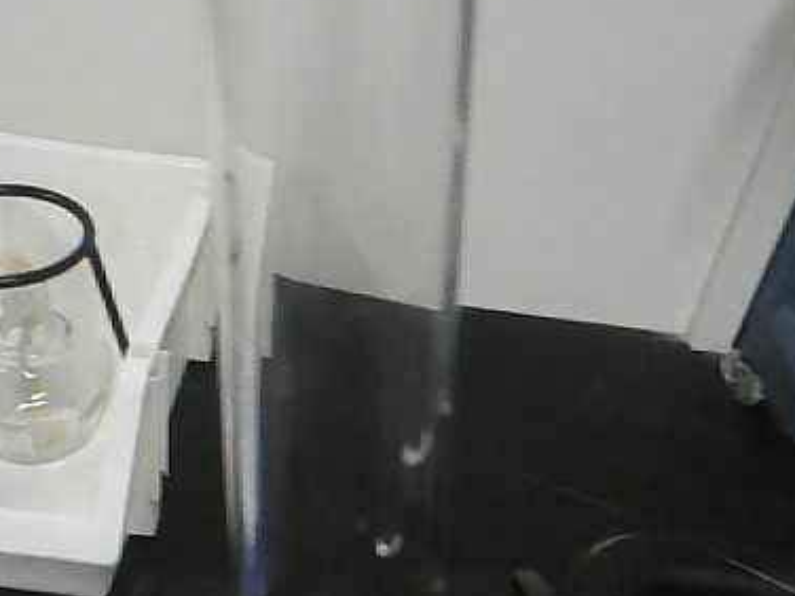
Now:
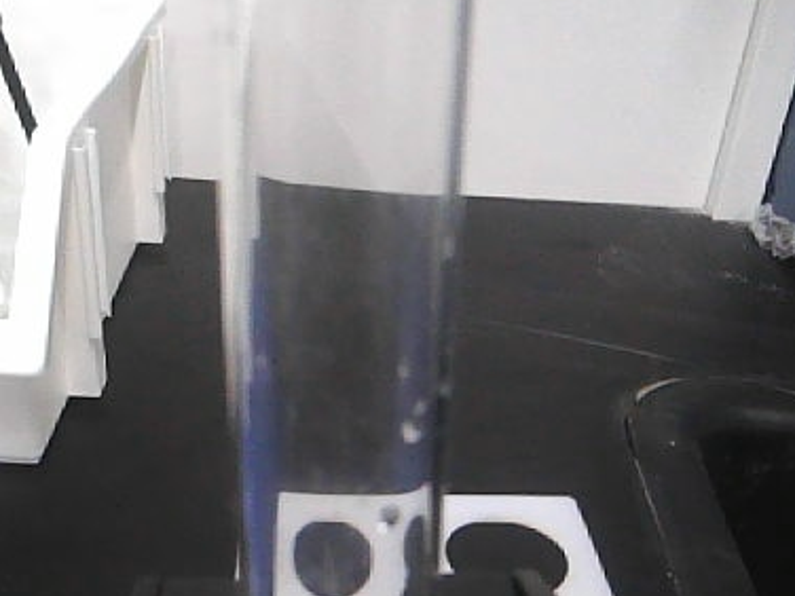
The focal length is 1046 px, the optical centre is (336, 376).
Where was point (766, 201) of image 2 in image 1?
[737, 345]
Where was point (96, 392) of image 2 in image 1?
[151, 531]
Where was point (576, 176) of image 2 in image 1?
[575, 297]
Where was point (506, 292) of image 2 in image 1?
[498, 427]
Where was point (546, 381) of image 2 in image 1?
[519, 531]
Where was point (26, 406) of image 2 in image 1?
[99, 564]
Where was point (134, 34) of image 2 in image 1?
[196, 218]
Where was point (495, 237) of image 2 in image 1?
[497, 359]
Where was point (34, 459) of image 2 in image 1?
out of view
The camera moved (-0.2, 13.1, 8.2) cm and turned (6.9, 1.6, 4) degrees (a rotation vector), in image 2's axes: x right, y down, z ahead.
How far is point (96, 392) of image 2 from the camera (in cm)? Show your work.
Match in image 1: (151, 531)
Lens distortion: small
With the camera's turn undone = (151, 531) rotated by (-6.9, -1.6, -4) degrees = (132, 678)
Parallax in y = 678 - 392 = 286 px
Pixels from centre = 678 - 376 = 302 px
Depth = (focal length * move down - pixels from centre * move ahead) / parallax = (1046 * 13.1 - 302 * 8.2) / 286 = (13702.6 - 2476.4) / 286 = 11226.2 / 286 = 39.3 cm
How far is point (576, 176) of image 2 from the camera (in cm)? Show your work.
Match in image 1: (575, 297)
Lens distortion: small
With the camera's turn undone = (575, 297) rotated by (-6.9, -1.6, -4) degrees = (542, 408)
Parallax in y = 408 - 176 = 232 px
Pixels from centre = 408 - 376 = 32 px
Depth = (focal length * move down - pixels from centre * move ahead) / parallax = (1046 * 13.1 - 32 * 8.2) / 232 = (13702.6 - 262.4) / 232 = 13440.2 / 232 = 57.9 cm
